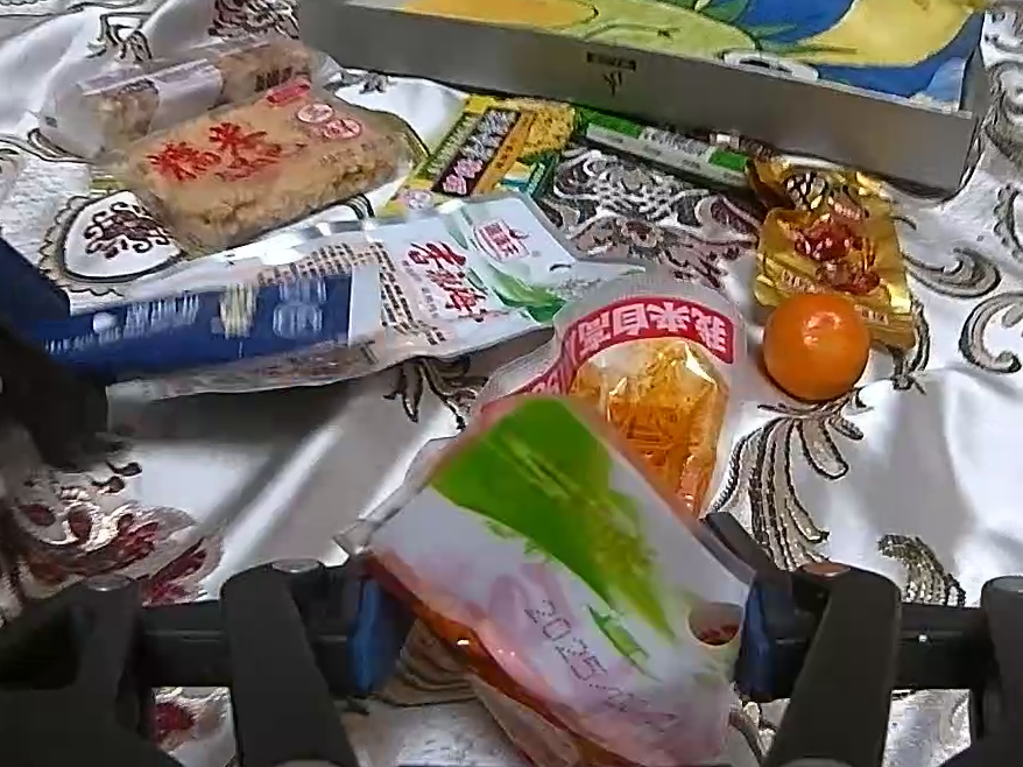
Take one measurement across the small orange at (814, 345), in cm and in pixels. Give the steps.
Actual span ≈ 3.4 cm
Opposite edges: (762, 336), (869, 356)
Span in pixels = √((869 − 762)² + (356 − 336)²) = 109 px
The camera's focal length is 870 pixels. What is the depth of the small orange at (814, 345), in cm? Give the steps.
Distance from the camera = focal length × actual span / span in pixels = 870 × 3.4 / 109 = 27.1 cm
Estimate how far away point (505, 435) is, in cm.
13.0
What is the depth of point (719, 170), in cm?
36.4
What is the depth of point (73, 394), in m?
0.178
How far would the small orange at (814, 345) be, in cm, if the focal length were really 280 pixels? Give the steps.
Distance from the camera = focal length × actual span / span in pixels = 280 × 3.4 / 109 = 8.7 cm
